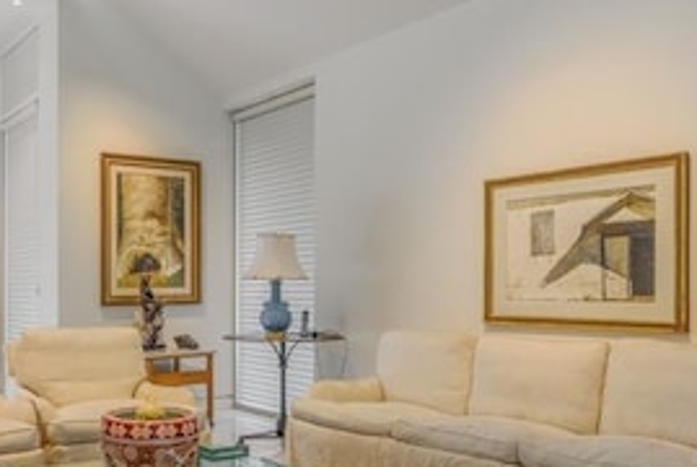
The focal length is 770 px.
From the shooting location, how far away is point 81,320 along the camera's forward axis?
18.2 ft

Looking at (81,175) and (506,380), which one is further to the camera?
(81,175)

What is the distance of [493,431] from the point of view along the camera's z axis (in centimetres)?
352

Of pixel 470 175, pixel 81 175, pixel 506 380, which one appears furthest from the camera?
pixel 81 175

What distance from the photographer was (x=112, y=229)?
576cm

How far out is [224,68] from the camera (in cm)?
625

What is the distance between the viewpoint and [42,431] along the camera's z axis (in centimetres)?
351

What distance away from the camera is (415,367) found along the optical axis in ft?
14.6

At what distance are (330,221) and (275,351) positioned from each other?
1.11m

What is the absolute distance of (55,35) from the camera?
5653 millimetres

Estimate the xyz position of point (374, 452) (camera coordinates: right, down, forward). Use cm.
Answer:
(11, 109, 387)

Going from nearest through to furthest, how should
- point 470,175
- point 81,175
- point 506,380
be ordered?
1. point 506,380
2. point 470,175
3. point 81,175

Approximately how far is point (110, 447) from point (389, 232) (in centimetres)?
307

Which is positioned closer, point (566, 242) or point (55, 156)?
point (566, 242)

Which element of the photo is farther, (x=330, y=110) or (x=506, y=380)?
(x=330, y=110)

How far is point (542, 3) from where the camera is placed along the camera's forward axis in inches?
177

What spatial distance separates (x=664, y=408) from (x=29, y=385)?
9.96 feet

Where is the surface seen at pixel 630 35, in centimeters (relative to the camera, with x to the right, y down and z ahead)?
(130, -94, 415)

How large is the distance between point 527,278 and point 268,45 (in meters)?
2.66

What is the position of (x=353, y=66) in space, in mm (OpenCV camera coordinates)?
(-8, -1141, 5536)

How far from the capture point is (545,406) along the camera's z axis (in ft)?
12.8

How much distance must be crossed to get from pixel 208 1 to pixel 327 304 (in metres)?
2.36

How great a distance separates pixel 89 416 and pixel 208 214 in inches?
119
